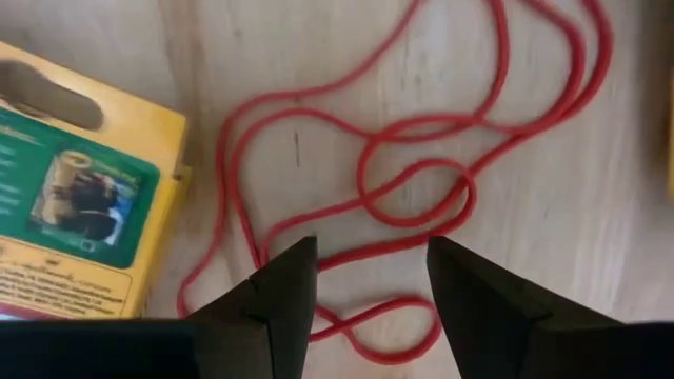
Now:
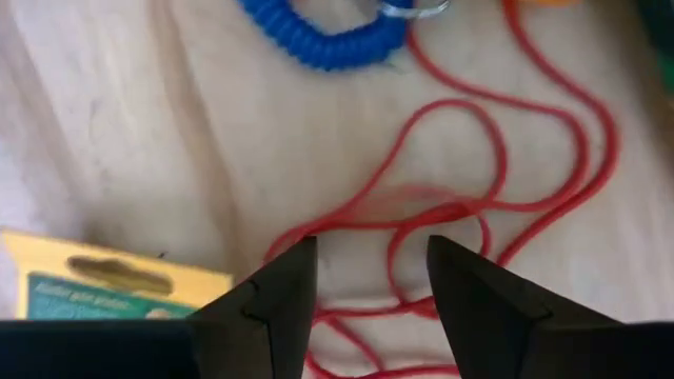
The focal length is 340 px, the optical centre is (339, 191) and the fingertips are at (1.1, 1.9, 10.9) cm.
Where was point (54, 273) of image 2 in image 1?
out of view
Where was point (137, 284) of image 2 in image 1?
[49, 108]
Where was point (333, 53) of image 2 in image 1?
out of view
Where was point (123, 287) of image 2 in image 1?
[30, 109]
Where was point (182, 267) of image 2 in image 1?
[117, 91]
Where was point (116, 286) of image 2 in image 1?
[19, 106]
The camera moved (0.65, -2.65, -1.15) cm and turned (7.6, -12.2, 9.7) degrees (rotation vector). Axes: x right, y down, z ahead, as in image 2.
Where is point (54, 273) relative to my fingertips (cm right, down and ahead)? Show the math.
Match in image 1: out of view, so can't triangulate
Depth by eye ≈ 10.4 cm
Right of the camera = (x - centre x) · depth / focal length = (54 - 339) · 10.4 / 340 = -8.7 cm
Down from the camera = (y - centre y) · depth / focal length = (273 - 191) · 10.4 / 340 = 2.5 cm
From the fingertips = (right, down, depth) - fingertips = (-8.7, 2.5, 10.4) - (1.1, 1.9, 10.9) = (-9.8, 0.6, -0.5) cm
If I closed now, would that point be between the fingertips? no
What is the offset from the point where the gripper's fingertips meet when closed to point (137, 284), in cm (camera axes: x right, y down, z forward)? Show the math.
Match in image 1: (49, 108)
Lens distortion: small
With the camera's turn undone = (49, 108) rotated by (-7.6, 12.2, -9.7) degrees = (154, 199)
Parallax in y = 199 - 284 = -85 px
Pixels from centre = 199 - 191 = 8 px
Depth = (focal length · move down - pixels from centre · move ahead) / parallax = (340 · (-2.65) - 8 · (-1.15)) / (-85) = (-901 - (-9.2)) / (-85) = -891.8 / (-85) = 10.5 cm
Right of the camera = (x - centre x) · depth / focal length = (137 - 339) · 10.5 / 340 = -6.2 cm
Down from the camera = (y - centre y) · depth / focal length = (284 - 191) · 10.5 / 340 = 2.9 cm
From the fingertips = (right, down, depth) - fingertips = (-6.2, 2.9, 10.5) - (1.1, 1.9, 10.9) = (-7.3, 1.0, -0.4) cm
If I closed now, would that point be between the fingertips? no
